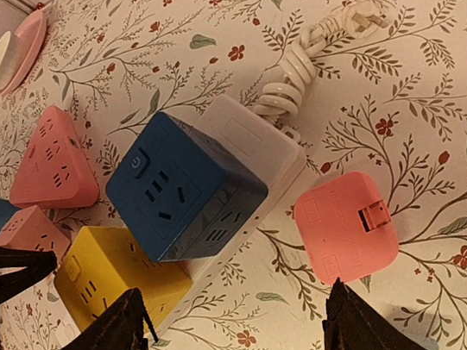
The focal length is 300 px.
If the gripper stays where it is, which is closer to its fingertips, the white power strip @ (264, 150) or the blue cube plug @ (180, 191)?
blue cube plug

If the camera stays put, does the yellow cube socket @ (105, 263) need to go right or left to end up horizontally centred?
right

Toward the blue cube plug @ (180, 191), does the yellow cube socket @ (105, 263) need to move up or down in the image?
up

